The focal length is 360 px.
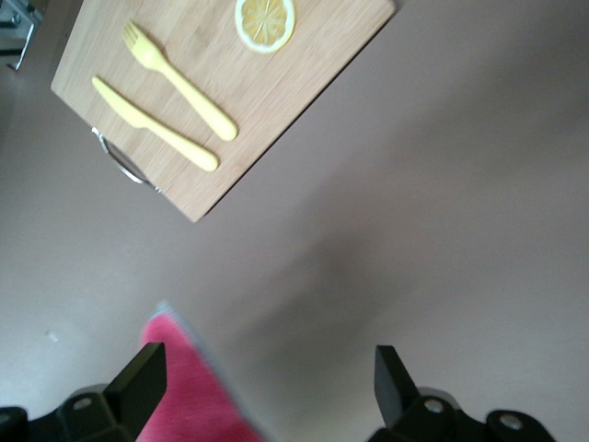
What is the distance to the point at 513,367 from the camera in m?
0.45

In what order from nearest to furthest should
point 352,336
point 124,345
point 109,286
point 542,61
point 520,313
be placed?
point 542,61 < point 520,313 < point 352,336 < point 109,286 < point 124,345

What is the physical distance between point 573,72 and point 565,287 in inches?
8.86

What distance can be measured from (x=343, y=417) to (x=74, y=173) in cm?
56.4

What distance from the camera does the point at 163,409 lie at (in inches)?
8.65

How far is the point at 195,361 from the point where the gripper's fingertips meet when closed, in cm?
11.0

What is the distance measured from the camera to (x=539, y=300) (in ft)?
1.31

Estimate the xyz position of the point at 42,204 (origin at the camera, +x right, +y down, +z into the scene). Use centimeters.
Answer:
(-39.1, -2.7, 54.3)

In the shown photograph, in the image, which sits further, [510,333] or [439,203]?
[510,333]

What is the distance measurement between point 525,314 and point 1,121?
722 millimetres

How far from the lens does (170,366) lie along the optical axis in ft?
0.79

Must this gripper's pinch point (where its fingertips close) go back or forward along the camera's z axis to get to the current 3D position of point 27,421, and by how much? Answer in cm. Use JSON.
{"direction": "back", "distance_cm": 6.1}

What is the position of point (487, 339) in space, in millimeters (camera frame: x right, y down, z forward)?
(240, 147, 444)

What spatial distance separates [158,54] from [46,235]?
1.266ft

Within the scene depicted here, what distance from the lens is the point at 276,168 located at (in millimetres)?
412

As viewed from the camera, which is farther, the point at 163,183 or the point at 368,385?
the point at 368,385

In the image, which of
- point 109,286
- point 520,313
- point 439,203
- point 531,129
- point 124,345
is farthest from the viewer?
point 124,345

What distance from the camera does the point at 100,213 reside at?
1.701ft

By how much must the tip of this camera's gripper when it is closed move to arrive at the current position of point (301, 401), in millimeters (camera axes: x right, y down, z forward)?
(19, 244, 438)

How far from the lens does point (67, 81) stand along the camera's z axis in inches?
16.42

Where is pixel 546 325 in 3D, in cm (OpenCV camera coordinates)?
(29.2, 12.1, 41.3)

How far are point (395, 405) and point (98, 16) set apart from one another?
17.80 inches

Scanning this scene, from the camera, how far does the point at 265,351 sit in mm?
567

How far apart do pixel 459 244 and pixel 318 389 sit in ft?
1.11

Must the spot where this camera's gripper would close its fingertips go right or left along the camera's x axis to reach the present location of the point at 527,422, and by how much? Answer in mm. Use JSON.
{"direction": "right", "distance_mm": 72}

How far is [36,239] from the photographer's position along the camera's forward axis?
587 mm

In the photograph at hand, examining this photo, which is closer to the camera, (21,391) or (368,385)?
(368,385)
